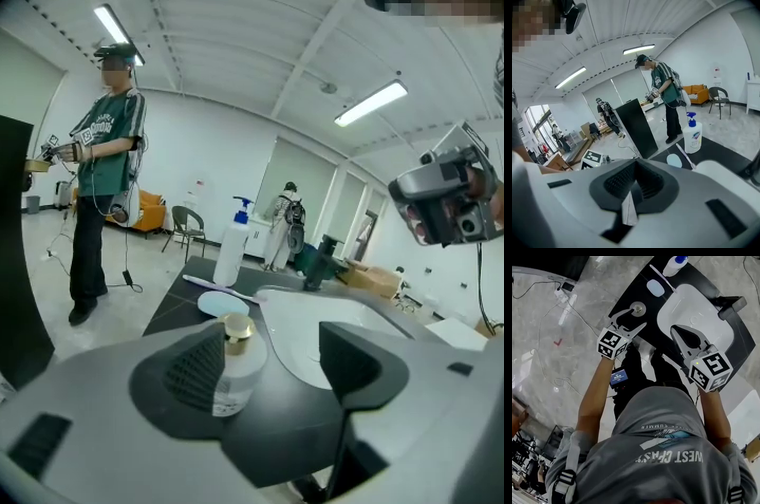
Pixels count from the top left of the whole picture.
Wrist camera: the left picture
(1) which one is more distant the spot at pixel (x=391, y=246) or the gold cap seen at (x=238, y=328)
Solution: The spot at pixel (x=391, y=246) is more distant.
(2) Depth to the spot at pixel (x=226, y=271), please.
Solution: Around 0.34 m.
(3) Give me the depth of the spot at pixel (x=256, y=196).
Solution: Close to 2.84 m.
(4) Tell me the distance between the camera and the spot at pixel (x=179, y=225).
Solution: Somewhere near 1.87 m.
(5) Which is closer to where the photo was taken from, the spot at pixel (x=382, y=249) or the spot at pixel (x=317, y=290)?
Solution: Pretty sure it's the spot at pixel (x=317, y=290).
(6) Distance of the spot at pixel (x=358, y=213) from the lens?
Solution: It's 3.22 m away.
